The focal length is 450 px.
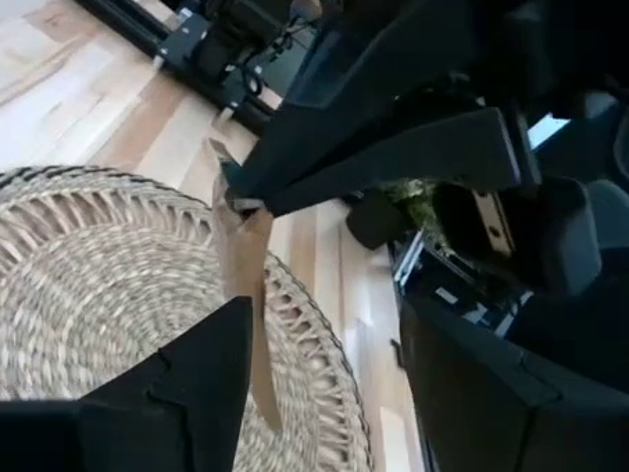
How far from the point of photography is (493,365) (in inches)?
2.77

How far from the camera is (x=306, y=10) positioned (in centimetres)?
51.7

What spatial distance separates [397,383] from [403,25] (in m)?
0.43

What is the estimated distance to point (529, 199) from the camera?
0.16 metres

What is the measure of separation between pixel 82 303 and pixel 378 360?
31.4cm

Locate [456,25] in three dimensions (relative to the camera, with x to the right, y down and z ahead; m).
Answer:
(0.037, -0.056, 0.121)

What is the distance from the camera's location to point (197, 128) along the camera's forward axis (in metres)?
0.53

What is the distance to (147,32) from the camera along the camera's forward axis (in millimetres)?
550

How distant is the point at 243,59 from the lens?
0.57m

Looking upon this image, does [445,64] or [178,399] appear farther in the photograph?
[445,64]

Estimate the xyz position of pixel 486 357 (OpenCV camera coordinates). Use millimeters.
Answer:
(27, 19, 73)

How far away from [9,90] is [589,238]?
41.9 centimetres

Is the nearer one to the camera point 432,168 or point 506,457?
point 506,457

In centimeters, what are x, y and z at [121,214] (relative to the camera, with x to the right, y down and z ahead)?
(-15.8, -1.8, 35.8)

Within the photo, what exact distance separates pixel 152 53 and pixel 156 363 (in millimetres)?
569

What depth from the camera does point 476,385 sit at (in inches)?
2.86

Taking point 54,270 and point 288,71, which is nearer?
point 54,270

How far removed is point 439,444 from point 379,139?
0.08 metres

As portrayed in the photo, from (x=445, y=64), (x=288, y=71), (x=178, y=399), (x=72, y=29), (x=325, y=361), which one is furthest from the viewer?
(x=288, y=71)

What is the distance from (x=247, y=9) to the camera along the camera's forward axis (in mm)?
522

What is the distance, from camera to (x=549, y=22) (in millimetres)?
123

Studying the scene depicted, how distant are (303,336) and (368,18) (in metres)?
0.33

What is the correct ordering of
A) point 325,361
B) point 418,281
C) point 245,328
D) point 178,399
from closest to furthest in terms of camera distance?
point 178,399 → point 245,328 → point 325,361 → point 418,281
